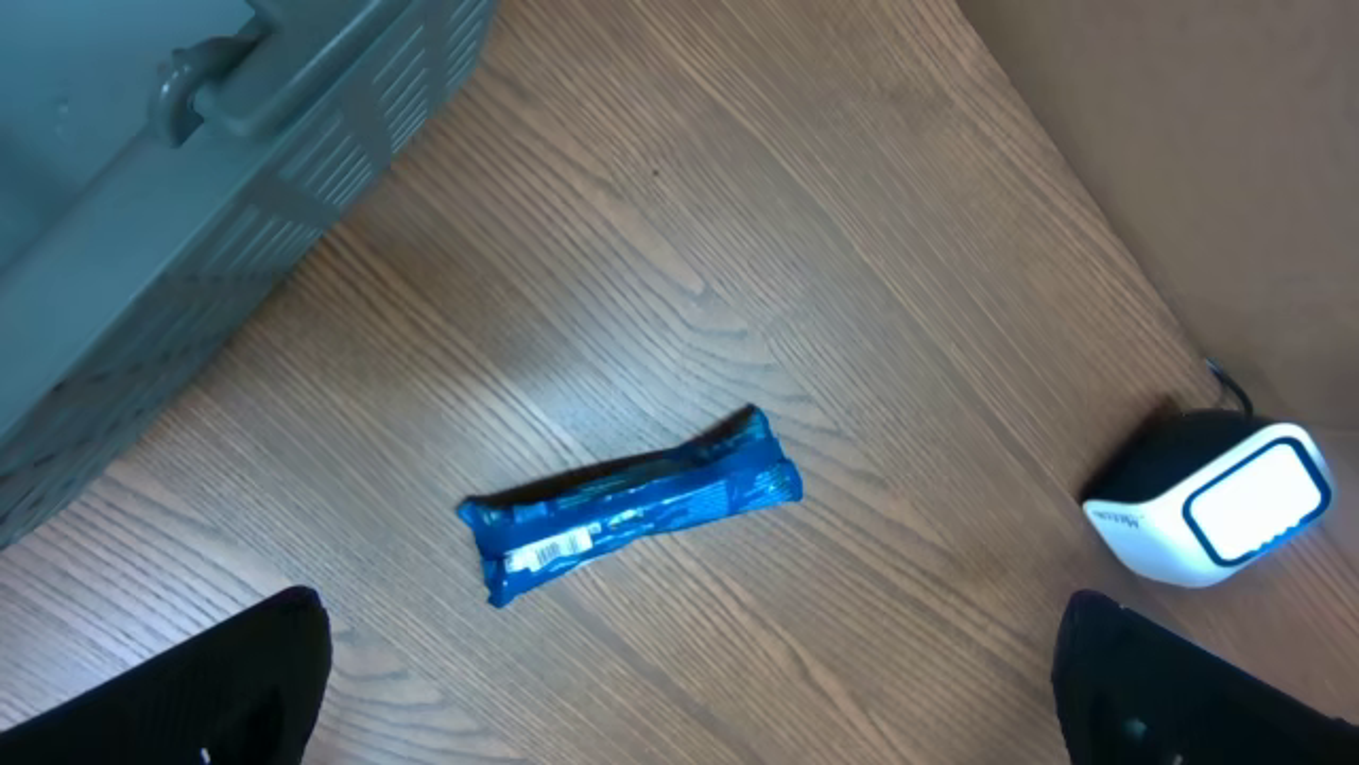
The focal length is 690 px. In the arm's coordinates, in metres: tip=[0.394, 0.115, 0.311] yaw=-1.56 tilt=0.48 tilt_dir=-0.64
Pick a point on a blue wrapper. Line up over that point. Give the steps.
Blue wrapper: pixel (559, 521)
Spot straight below the gripper: (517, 397)
Offset right in the image ≈ 0.019 m
Offset up in the image ≈ -0.065 m
Image right, in the arm's axes = (cos(yaw), sin(yaw)) = (cos(-1.56), sin(-1.56)) = (0.011, -1.000)
Image up, in the arm's axes = (-sin(yaw), cos(yaw)) = (1.000, 0.011)
Move = offset right * image right + offset up * image up = 0.019 * (0.011, -1.000) + (-0.065) * (1.000, 0.011) = (-0.065, -0.020) m
Goal = tip + move = (0.394, 0.115) + (-0.065, -0.020) = (0.329, 0.095) m
Distance to move = sqrt((-0.065)^2 + (-0.020)^2) = 0.068 m
Lined up before the move (within 0.02 m)? 0.068 >= 0.02, so no
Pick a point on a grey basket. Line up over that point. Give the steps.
Grey basket: pixel (134, 283)
Spot straight below the gripper: (517, 397)
Offset right in the image ≈ -0.102 m
Offset up in the image ≈ 0.050 m
Image right, in the arm's axes = (cos(yaw), sin(yaw)) = (cos(-1.56), sin(-1.56)) = (0.011, -1.000)
Image up, in the arm's axes = (-sin(yaw), cos(yaw)) = (1.000, 0.011)
Move = offset right * image right + offset up * image up = -0.102 * (0.011, -1.000) + 0.050 * (1.000, 0.011) = (0.049, 0.103) m
Goal = tip + move = (0.394, 0.115) + (0.049, 0.103) = (0.443, 0.218) m
Distance to move = sqrt(0.049^2 + 0.103^2) = 0.114 m
Lined up before the move (within 0.02 m)? 0.114 >= 0.02, so no
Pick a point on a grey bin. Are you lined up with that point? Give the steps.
Grey bin: pixel (158, 230)
Spot straight below the gripper: (517, 397)
Offset right in the image ≈ -0.097 m
Offset up in the image ≈ 0.063 m
Image right, in the arm's axes = (cos(yaw), sin(yaw)) = (cos(-1.56), sin(-1.56)) = (0.011, -1.000)
Image up, in the arm's axes = (-sin(yaw), cos(yaw)) = (1.000, 0.011)
Move = offset right * image right + offset up * image up = -0.097 * (0.011, -1.000) + 0.063 * (1.000, 0.011) = (0.062, 0.098) m
Goal = tip + move = (0.394, 0.115) + (0.062, 0.098) = (0.456, 0.213) m
Distance to move = sqrt(0.062^2 + 0.098^2) = 0.116 m
Lined up (within 0.02 m)? 0.116 >= 0.02, so no
